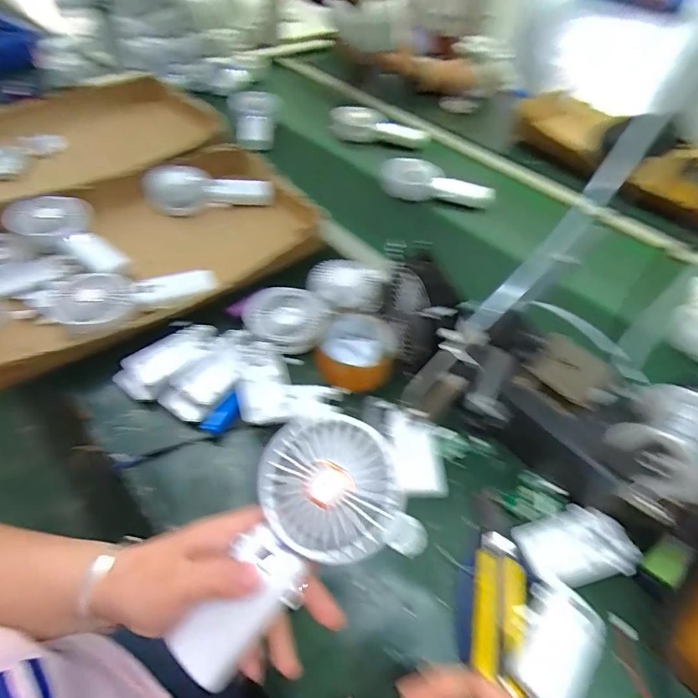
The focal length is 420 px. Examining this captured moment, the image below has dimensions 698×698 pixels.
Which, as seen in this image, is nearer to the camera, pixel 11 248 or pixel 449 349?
pixel 449 349

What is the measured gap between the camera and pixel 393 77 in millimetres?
1196

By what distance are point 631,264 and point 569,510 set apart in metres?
0.632

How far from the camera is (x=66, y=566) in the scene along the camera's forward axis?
11.52 inches

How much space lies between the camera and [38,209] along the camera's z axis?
584mm

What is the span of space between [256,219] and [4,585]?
0.570 m

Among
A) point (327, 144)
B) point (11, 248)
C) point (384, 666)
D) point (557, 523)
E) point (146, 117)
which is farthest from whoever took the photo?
point (327, 144)

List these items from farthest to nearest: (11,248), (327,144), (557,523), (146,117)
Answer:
(327,144)
(146,117)
(11,248)
(557,523)

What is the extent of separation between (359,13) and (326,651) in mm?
1165

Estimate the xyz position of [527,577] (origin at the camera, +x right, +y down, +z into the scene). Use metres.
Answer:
(0.156, 0.199, 0.365)

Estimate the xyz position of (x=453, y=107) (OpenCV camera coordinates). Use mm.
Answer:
(252, -581, 1008)

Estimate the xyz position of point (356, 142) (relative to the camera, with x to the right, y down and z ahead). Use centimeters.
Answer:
(1.6, -45.3, 91.9)

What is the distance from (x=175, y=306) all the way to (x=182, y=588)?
1.142ft

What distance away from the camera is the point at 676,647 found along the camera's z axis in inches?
12.99

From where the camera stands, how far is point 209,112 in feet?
2.421

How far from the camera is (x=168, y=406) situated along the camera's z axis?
451 millimetres

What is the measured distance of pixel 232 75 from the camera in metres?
0.979

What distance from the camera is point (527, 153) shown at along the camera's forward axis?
3.375ft

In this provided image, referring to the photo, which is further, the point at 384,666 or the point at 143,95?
the point at 143,95

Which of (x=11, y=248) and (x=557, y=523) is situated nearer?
(x=557, y=523)

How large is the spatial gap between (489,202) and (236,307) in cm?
51.7

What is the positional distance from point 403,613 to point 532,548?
5.11 inches

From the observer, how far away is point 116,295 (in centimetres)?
50.1
